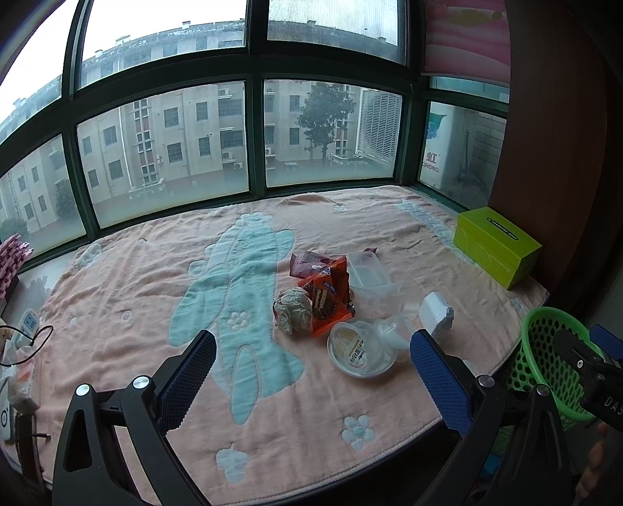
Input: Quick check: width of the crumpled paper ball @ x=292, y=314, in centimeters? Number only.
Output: 5.3
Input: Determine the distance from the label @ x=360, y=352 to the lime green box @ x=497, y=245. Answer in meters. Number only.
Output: 0.404
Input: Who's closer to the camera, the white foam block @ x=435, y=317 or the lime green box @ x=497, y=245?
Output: white foam block
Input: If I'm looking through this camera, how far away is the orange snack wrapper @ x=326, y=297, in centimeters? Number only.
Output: 32.0
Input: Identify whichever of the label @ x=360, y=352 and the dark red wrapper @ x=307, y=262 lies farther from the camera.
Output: dark red wrapper
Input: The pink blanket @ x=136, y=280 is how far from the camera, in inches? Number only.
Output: 16.2
